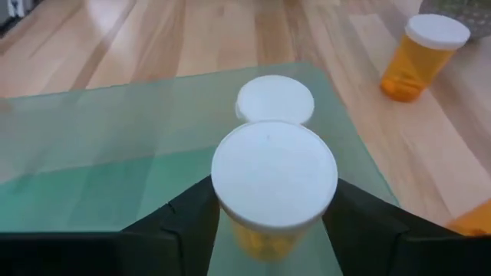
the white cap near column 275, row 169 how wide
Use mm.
Something like 42 mm.
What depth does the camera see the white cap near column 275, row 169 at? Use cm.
Close to 8.4 cm.
